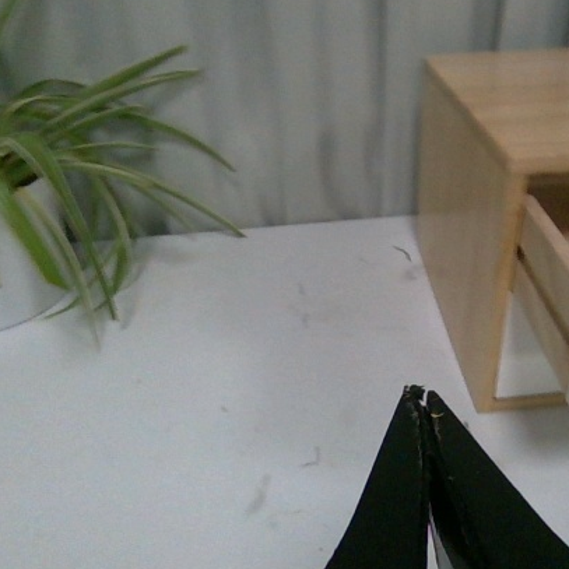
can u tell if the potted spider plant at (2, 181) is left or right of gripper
I'm going with left.
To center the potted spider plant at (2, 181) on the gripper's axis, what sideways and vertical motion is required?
It's 27.8 cm left and 8.2 cm down.
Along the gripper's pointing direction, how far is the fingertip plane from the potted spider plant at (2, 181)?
32.4 cm forward.
